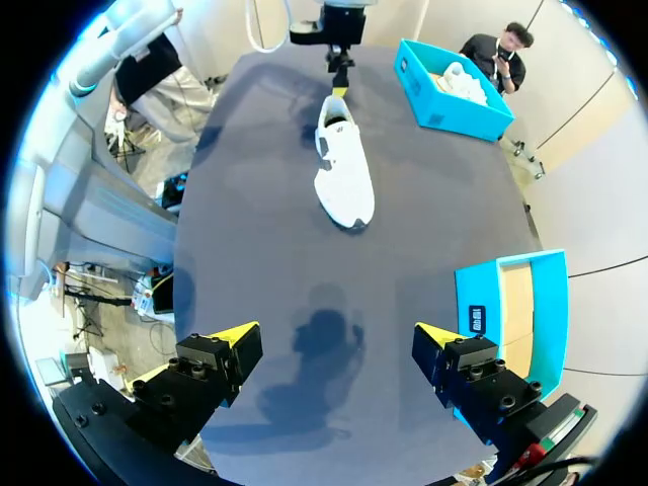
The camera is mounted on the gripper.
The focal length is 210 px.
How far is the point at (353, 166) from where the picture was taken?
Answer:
14.5 in
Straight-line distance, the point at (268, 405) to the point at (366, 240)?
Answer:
16.2 in
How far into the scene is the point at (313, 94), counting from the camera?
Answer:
20.3 in
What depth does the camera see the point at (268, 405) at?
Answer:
13.5 in
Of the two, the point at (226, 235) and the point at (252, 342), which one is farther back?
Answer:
the point at (226, 235)
